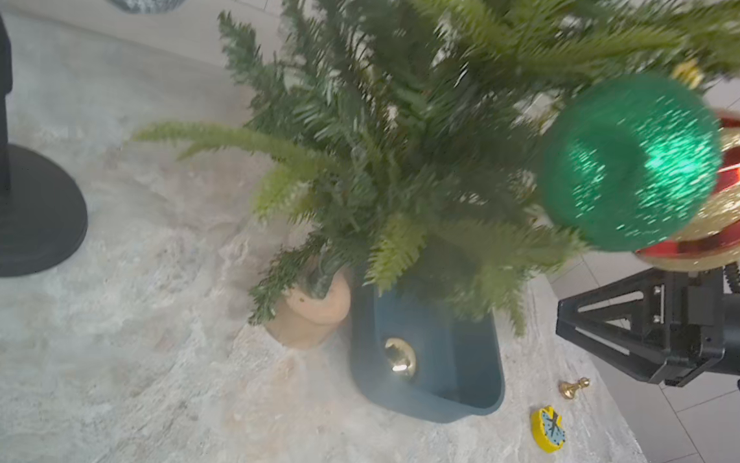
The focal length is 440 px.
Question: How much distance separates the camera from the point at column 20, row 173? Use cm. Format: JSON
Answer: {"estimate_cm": 35.1}

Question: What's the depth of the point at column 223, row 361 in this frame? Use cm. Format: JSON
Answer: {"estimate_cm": 35.8}

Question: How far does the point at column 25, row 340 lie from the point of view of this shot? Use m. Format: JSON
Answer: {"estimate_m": 0.294}

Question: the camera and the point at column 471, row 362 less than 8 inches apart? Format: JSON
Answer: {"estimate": false}

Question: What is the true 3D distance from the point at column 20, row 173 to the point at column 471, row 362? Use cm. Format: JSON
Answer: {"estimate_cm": 44.8}

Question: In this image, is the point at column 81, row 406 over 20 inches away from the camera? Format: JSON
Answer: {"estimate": false}

